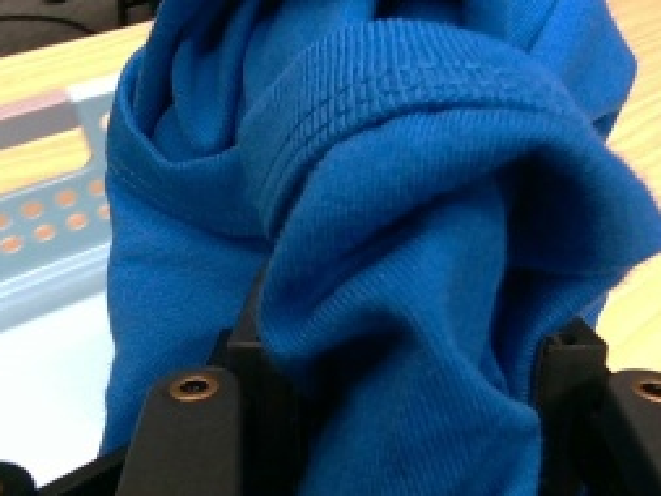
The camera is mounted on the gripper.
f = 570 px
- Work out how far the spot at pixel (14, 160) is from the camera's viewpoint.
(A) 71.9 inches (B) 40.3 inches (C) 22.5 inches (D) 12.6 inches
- (D)
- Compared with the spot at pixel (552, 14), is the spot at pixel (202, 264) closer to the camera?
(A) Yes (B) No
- (B)
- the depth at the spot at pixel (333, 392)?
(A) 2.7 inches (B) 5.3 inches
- (A)
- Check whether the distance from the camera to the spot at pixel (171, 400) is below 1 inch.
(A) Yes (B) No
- (B)
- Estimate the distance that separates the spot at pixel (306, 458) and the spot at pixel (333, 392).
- 0.5 inches
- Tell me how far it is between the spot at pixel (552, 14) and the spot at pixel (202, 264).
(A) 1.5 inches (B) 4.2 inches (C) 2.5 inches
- (C)
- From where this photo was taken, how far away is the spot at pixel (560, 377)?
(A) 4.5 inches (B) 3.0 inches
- (B)
